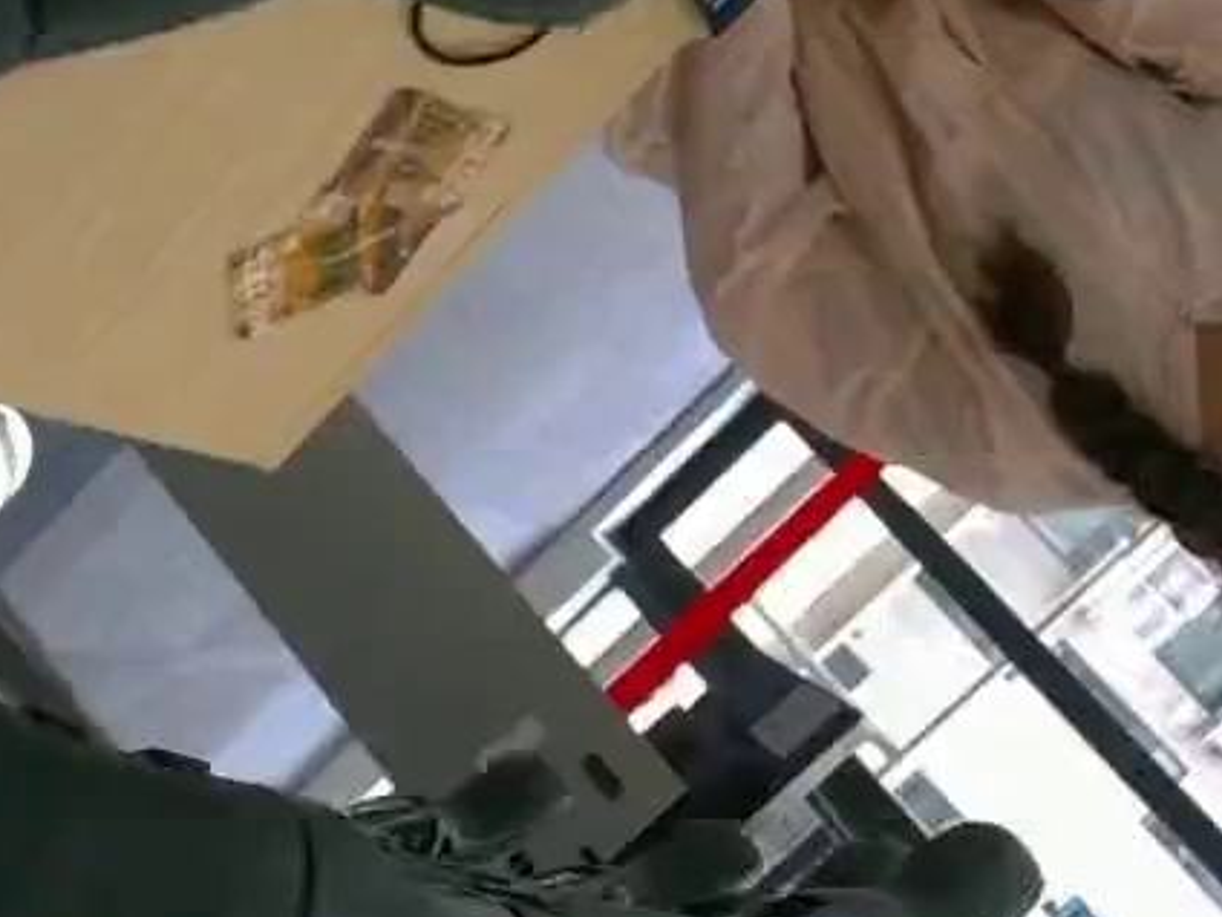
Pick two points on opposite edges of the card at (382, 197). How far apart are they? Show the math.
True size: about 14.3 cm
Opposite edges: (241, 338), (472, 108)
Size in pixels = sqrt((472 - 241)^2 + (338 - 108)^2) = 326 px
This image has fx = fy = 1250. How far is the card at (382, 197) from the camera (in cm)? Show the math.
Depth = focal length * true size / size in pixels = 1250 * 14.3 / 326 = 54.8 cm
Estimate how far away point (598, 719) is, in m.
1.09
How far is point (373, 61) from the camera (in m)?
0.48
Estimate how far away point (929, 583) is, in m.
3.43
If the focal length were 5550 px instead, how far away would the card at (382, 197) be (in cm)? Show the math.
Depth = focal length * true size / size in pixels = 5550 * 14.3 / 326 = 243.5 cm
